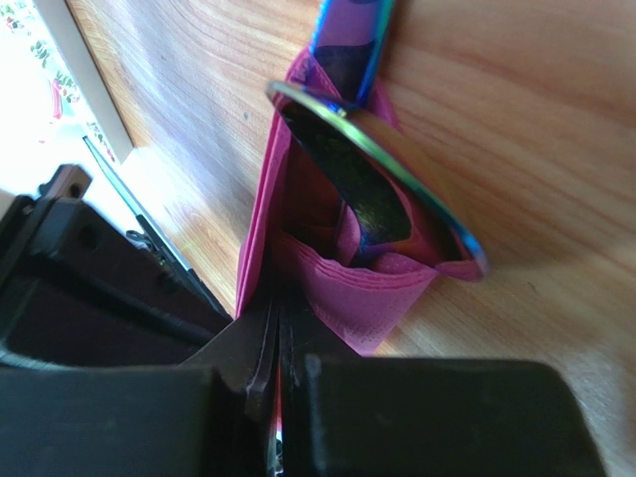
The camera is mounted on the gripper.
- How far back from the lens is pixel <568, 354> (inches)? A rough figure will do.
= 3
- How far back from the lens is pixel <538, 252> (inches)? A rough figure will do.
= 3
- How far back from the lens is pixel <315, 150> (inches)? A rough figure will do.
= 3
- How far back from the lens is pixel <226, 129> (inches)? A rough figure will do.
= 6
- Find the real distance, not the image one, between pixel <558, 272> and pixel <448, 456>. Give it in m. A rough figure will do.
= 0.04
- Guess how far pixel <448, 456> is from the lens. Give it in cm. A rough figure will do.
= 3
